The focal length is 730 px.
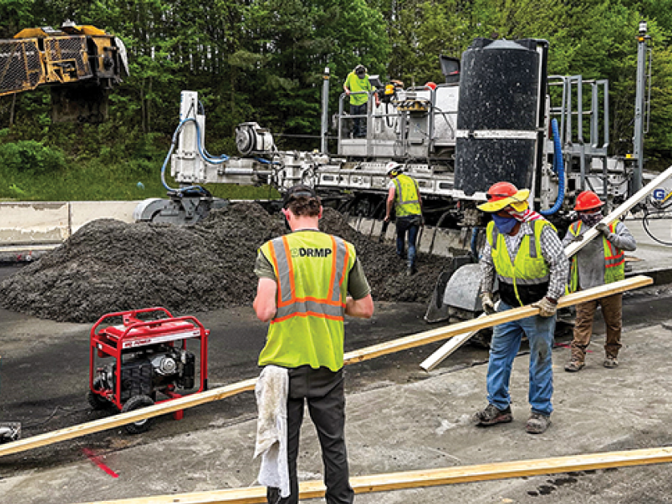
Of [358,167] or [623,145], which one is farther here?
[623,145]

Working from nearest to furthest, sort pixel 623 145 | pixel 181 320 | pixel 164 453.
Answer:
1. pixel 164 453
2. pixel 181 320
3. pixel 623 145

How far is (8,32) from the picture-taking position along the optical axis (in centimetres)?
2736

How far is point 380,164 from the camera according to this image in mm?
12618

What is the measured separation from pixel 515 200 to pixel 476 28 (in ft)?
94.7

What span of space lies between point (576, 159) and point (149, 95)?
21145mm

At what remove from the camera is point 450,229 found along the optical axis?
11543 millimetres

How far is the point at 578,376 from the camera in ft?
23.6

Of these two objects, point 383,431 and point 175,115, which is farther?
point 175,115

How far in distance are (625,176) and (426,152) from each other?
3.08 meters

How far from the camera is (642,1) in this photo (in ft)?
132

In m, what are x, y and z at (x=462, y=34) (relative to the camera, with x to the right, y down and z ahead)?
(5.46, -9.36, 31.67)

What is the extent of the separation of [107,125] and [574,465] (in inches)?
1020

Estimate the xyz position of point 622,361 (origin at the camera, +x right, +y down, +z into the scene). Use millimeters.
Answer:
(3015, 1153, 7751)

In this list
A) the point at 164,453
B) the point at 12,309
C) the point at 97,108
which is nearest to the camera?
the point at 164,453

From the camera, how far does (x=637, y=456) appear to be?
497cm

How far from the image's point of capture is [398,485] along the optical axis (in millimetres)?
4500

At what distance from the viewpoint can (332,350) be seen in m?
3.69

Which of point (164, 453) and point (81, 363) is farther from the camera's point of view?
point (81, 363)

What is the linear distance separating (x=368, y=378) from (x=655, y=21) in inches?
1398

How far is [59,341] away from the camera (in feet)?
27.8

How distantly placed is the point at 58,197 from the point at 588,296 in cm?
1992

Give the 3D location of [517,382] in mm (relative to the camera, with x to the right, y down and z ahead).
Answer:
(1698, 1221, 6885)
